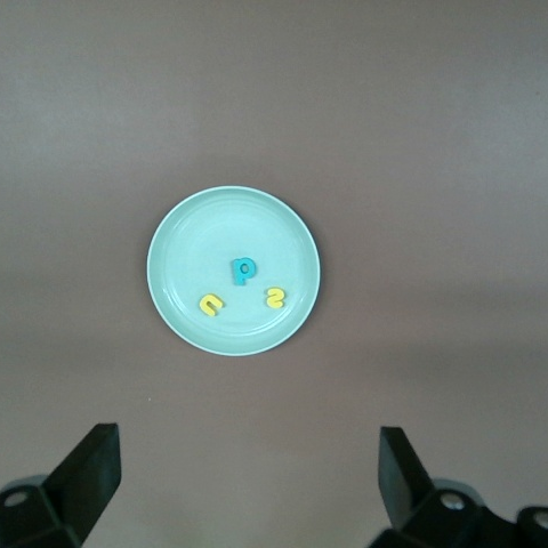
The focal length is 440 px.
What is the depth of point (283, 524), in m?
0.60
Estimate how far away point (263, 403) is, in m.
0.56
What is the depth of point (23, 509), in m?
0.10
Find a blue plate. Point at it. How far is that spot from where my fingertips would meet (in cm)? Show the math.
Where the fingertips would meet: pixel (253, 436), depth ~ 16.4 cm
Blue plate: pixel (223, 227), depth ~ 51.6 cm
Ahead = object depth - fingertip depth = 51.6 - 16.4 = 35.2 cm
Right of the fingertips ~ -5.8 cm
Down from the fingertips ~ -11.6 cm
Straight-line distance = sqrt(ahead**2 + right**2 + down**2) = sqrt(35.2**2 + (-5.8)**2 + (-11.6)**2) = 37.5 cm
